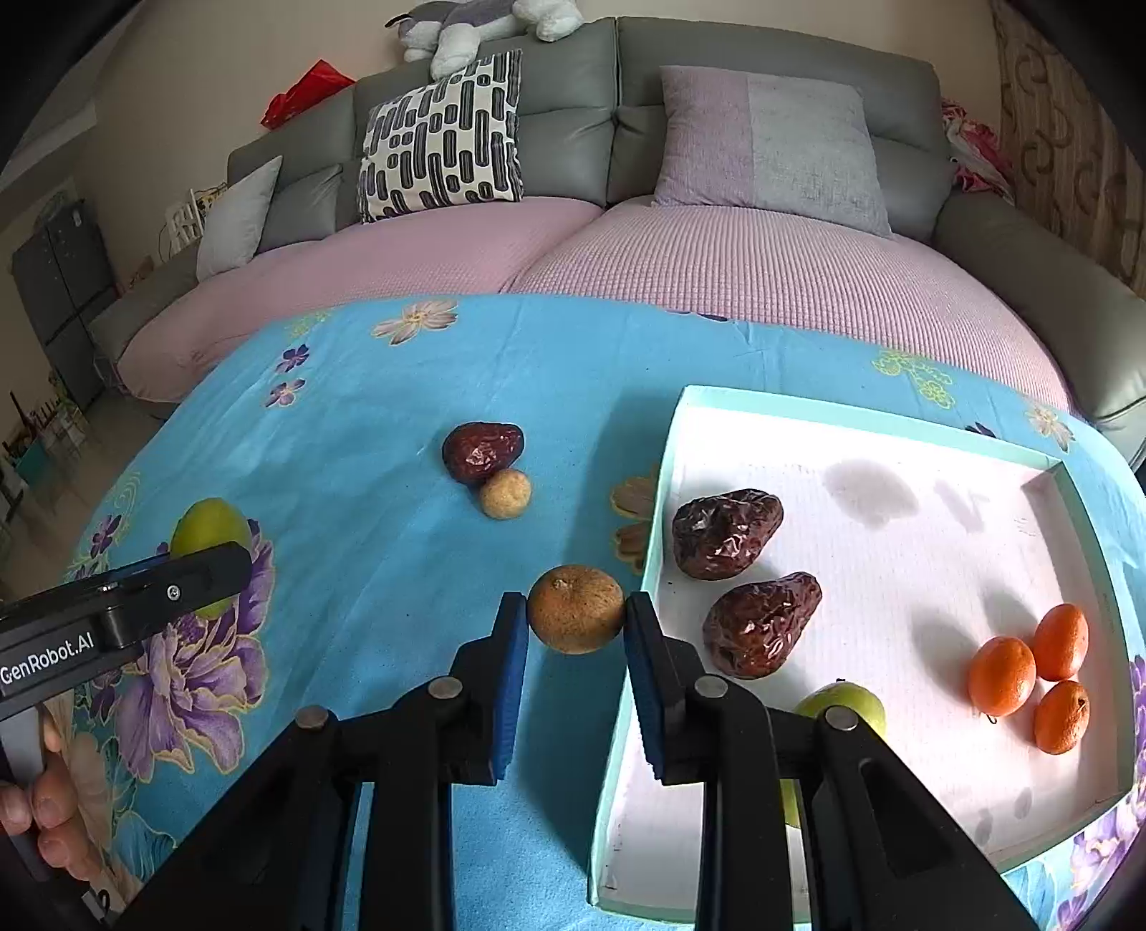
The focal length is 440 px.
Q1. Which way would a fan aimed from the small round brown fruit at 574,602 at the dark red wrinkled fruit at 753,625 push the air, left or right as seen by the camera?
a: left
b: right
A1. b

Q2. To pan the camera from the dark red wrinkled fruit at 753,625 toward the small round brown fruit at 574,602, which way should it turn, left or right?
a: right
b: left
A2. b

